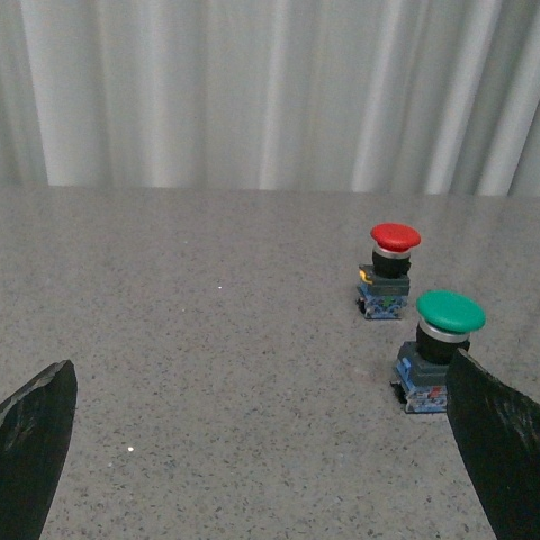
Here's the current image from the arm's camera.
sideways move to the green button at (450, 313): 13.0 centimetres right
jaw tips to the green button at (450, 313) forward along the gripper's pointing direction: 13.6 centimetres
